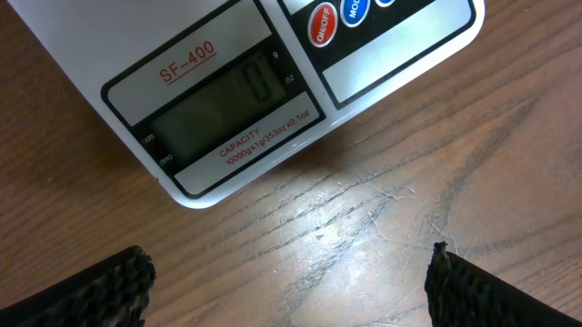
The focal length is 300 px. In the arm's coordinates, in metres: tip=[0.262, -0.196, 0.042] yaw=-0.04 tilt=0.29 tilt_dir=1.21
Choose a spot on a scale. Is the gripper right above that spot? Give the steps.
Scale: at (221, 81)
Spot straight below the gripper: (280, 210)
Offset right in the image ≈ -0.024 m
Offset up in the image ≈ 0.060 m
Image right, in the arm's axes = (cos(yaw), sin(yaw)) = (cos(-0.04), sin(-0.04)) = (0.999, -0.040)
Image up, in the arm's axes = (-sin(yaw), cos(yaw)) = (0.040, 0.999)
Move = offset right × image right + offset up × image up = -0.024 × (0.999, -0.040) + 0.060 × (0.040, 0.999) = (-0.022, 0.061) m
Target = tip + move = (0.262, -0.196) + (-0.022, 0.061) = (0.240, -0.135) m
Distance to move = √((-0.022)² + 0.061²) = 0.065 m
Lined up (within 0.02 m)? 0.065 ≥ 0.02, so no
